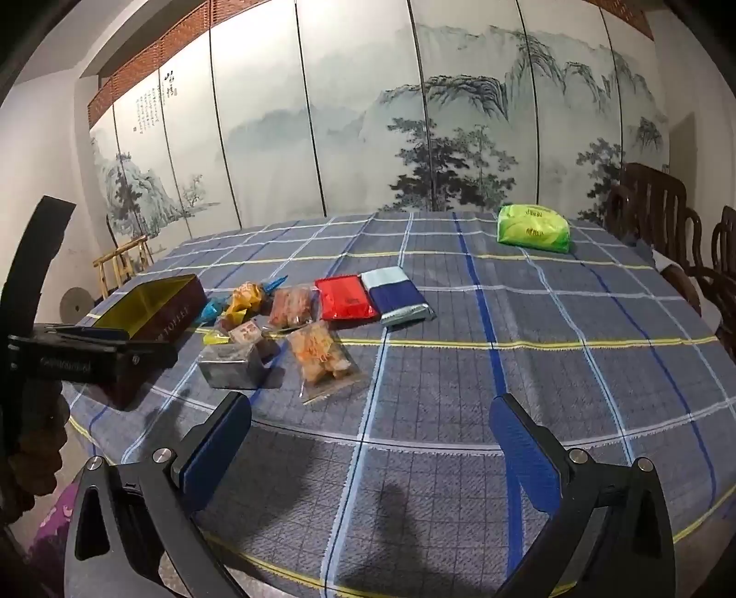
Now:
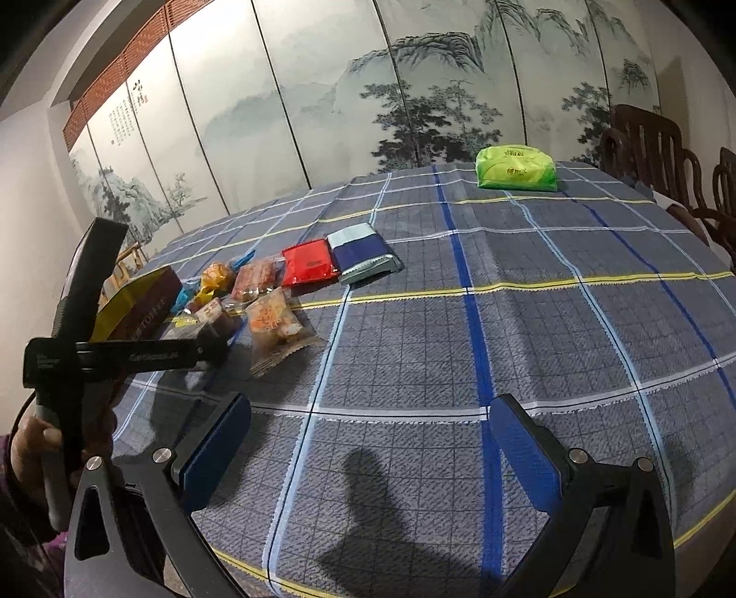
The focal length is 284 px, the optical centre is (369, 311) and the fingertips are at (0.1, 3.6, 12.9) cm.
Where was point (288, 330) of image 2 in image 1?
[338, 366]
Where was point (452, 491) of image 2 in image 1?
[484, 507]
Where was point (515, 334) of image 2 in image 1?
[531, 387]
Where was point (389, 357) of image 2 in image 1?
[429, 398]
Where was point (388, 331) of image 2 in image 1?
[427, 376]
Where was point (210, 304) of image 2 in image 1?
[247, 325]
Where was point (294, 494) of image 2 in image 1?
[351, 512]
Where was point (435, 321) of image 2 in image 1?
[466, 370]
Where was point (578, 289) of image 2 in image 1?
[582, 351]
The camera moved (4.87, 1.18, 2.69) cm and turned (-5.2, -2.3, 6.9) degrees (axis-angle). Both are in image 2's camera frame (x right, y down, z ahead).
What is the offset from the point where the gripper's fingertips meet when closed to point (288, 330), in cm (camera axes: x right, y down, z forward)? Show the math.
Match in image 1: (338, 366)
Lens distortion: small
Corrected for the turn = (338, 366) rotated by (5.2, 2.3, -6.9) degrees = (355, 342)
Parallax in x = 355 − 288 = 67 px
Pixels from centre = 355 − 369 = -14 px
Depth = (focal length × move right − pixels from centre × move ahead) ÷ parallax = (284 × 4.87 − (-14) × 2.69) ÷ 67 = (1383.08 − (-37.66)) ÷ 67 = 1420.74 ÷ 67 = 21.2 cm
Right of the camera ≈ -6.3 cm
Down from the camera ≈ 1.5 cm
Offset = (right, down, depth) − fingertips = (-6.3, 1.5, 21.2) − (0.1, 3.6, 12.9) = (-6.4, -2.1, 8.3) cm
Between the fingers? no
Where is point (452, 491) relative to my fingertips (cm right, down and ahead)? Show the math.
Match in image 1: (484, 507)
Lens distortion: too large to triangulate
Depth ≈ 11.0 cm
Right of the camera ≈ 3.9 cm
Down from the camera ≈ 8.5 cm
Offset = (right, down, depth) − fingertips = (3.9, 8.5, 11.0) − (0.1, 3.6, 12.9) = (3.8, 4.9, -1.9) cm
Between the fingers? no
